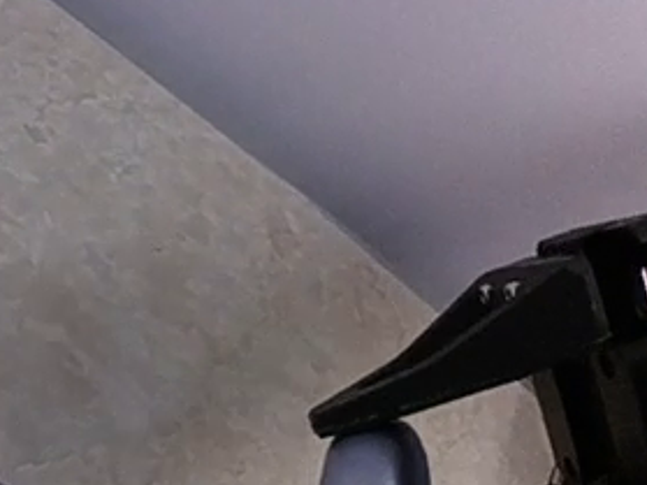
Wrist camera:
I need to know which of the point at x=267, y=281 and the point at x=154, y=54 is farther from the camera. I think the point at x=154, y=54.
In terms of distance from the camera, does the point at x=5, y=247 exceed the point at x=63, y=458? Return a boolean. true
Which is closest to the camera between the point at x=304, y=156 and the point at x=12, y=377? The point at x=12, y=377 sits closer.
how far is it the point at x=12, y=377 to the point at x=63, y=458 About 5.5 cm apart.
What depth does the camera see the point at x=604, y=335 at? About 19.3 cm from the camera.
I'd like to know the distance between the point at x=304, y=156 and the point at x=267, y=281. Just about 22.3 cm.
